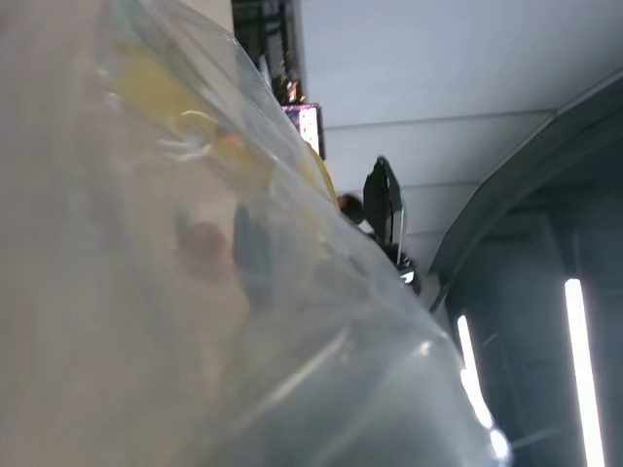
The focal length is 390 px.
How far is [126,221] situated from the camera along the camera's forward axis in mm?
141

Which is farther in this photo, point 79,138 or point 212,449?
point 79,138

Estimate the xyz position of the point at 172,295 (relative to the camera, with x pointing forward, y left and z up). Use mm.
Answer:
(136, 49, -21)

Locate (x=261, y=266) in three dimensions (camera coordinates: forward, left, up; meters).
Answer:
(0.159, 0.020, -0.012)

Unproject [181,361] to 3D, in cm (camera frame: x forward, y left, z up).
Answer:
(12.9, 4.4, -4.2)

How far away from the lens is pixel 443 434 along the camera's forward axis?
133 millimetres

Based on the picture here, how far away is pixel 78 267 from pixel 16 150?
4.9 cm

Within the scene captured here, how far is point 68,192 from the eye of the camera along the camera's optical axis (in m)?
0.139

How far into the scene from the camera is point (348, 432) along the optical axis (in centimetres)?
12.8

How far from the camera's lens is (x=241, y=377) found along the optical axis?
0.132 m

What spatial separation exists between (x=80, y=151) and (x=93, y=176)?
0.042 feet

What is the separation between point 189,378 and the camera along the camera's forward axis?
128 mm

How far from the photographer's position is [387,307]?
0.161 m

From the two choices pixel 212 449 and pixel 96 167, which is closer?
pixel 212 449

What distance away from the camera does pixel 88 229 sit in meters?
0.136

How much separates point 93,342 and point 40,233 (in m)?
0.042

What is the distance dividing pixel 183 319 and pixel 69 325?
3.6cm

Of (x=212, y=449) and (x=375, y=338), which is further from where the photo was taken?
(x=375, y=338)

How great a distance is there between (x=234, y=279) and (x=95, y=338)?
1.98 inches

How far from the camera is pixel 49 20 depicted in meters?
0.168

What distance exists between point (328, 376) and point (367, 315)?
0.031 metres
